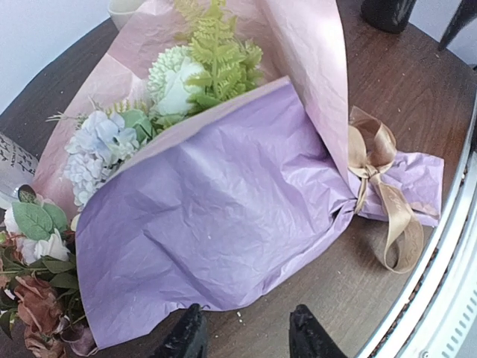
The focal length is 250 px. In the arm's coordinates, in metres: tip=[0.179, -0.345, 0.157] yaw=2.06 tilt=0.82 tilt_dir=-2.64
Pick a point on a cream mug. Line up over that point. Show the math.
Cream mug: at (121, 10)
Going straight down, the gripper lands at: (249, 301)
Error right in the image ≈ -0.132 m
Error up in the image ≈ 0.259 m
Image right, in the arm's axes = (cos(yaw), sin(yaw)) = (cos(2.06), sin(2.06)) = (-0.470, 0.883)
Image up, in the arm's axes = (-sin(yaw), cos(yaw)) = (-0.883, -0.470)
Move = error right × image right + error up × image up = -0.132 × (-0.470, 0.883) + 0.259 × (-0.883, -0.470) = (-0.167, -0.238) m
Target = tip + move = (0.179, -0.345) + (-0.167, -0.238) = (0.012, -0.583) m
Length of the move = √((-0.167)² + (-0.238)²) = 0.291 m
Lined up before moving (within 0.02 m)? 0.291 ≥ 0.02, so no
